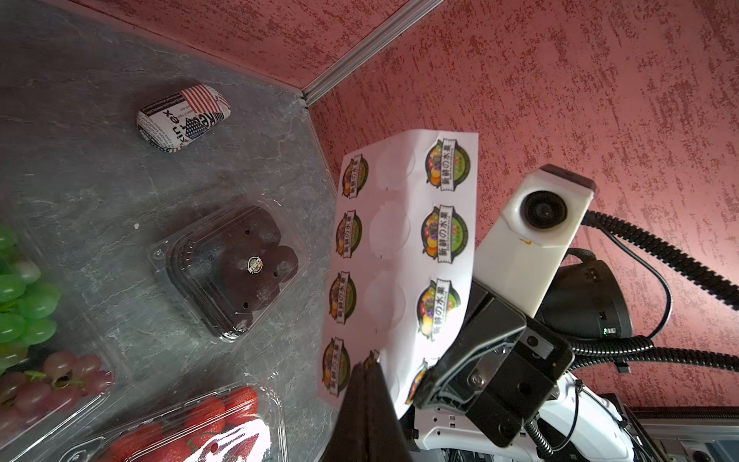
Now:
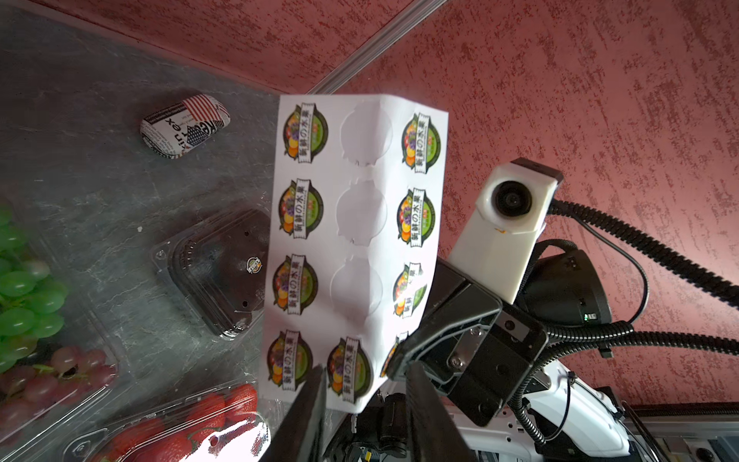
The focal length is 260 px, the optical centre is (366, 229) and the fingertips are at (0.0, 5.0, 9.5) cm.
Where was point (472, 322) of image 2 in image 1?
[499, 341]
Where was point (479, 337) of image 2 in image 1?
[502, 355]
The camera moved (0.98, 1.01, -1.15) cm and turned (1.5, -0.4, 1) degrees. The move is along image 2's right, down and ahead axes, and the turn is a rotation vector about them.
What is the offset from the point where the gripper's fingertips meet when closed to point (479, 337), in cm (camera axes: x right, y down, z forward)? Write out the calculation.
In image 1: (502, 355)
Lens distortion: small
Without the rotation = (502, 355) rotated by (-1.5, 0.4, -1) degrees = (508, 362)
Disparity in x = 508 − 479 = 29 px
Pixels from centre = 508 − 366 = 142 px
Depth = (focal length × move right − pixels from centre × move ahead) / disparity = (260 × 0.98 − 142 × (-1.15)) / 29 = (254.8 − (-163.3)) / 29 = 418.1 / 29 = 14.4 cm
Right of the camera ≈ 6.2 cm
Down from the camera ≈ 5.6 cm
From the fingertips = (right, down, depth) − fingertips = (6.2, 5.6, 14.4) − (0.0, 5.0, 9.5) = (6.2, 0.6, 4.9) cm
Between the fingers? no
